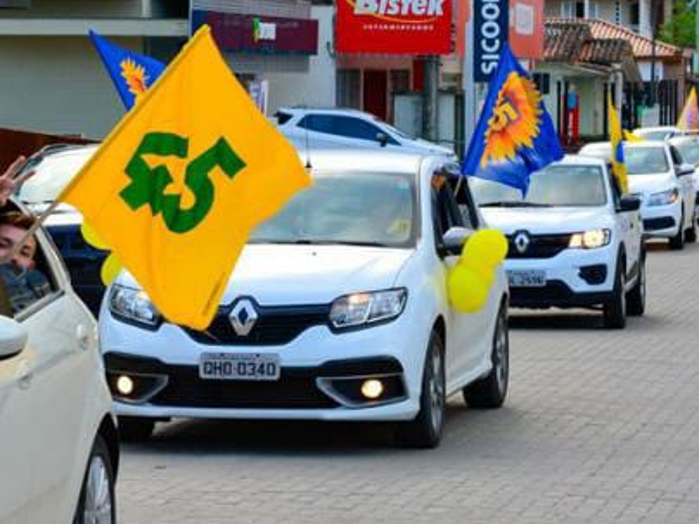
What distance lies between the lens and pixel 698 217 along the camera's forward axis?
4905 cm

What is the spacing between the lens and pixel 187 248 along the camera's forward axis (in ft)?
39.5

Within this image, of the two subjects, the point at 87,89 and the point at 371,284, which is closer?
the point at 371,284

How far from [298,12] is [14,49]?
7.58 metres

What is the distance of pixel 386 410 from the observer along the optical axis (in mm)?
14394

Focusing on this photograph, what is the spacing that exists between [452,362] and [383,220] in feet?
2.98

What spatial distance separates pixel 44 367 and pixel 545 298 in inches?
626

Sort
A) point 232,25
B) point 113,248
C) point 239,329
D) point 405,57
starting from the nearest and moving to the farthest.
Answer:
point 113,248 → point 239,329 → point 232,25 → point 405,57

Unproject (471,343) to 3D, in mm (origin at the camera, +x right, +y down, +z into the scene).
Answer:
(725, 483, 16140)

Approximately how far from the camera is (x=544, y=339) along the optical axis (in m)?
23.3

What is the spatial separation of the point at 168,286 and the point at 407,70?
2543 inches

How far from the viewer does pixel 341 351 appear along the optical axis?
561 inches

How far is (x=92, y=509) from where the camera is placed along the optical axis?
936 cm

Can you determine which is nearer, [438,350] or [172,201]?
[172,201]

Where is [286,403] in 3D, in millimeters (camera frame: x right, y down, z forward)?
(-336, 753, 14365)

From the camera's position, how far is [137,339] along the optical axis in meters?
14.5

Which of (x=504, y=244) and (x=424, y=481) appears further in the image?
(x=504, y=244)

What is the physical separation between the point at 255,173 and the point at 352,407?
2.41 metres

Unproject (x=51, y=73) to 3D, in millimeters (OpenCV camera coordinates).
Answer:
(-6035, -3812, 54376)

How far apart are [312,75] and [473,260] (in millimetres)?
56341

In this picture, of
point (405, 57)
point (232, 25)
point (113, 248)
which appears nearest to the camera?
point (113, 248)

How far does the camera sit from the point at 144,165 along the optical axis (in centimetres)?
1179

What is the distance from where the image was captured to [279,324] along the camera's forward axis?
47.0 ft
